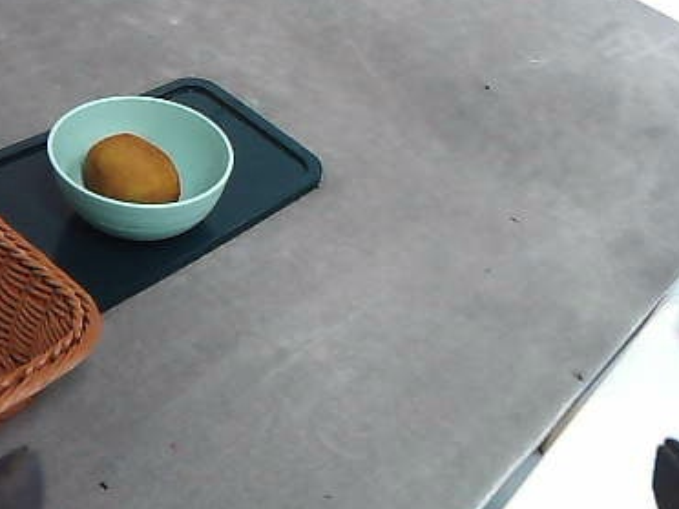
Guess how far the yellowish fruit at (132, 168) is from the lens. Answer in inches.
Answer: Approximately 21.9 inches.
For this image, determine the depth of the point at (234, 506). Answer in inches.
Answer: 17.7 inches or so.
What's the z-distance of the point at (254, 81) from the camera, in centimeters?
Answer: About 75.0 centimeters from the camera.
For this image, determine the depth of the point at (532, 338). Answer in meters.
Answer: 0.586 meters from the camera.
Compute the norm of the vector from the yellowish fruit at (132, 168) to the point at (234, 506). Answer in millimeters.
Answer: About 236 millimeters, straight-line.
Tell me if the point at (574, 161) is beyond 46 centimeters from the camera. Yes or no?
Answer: Yes
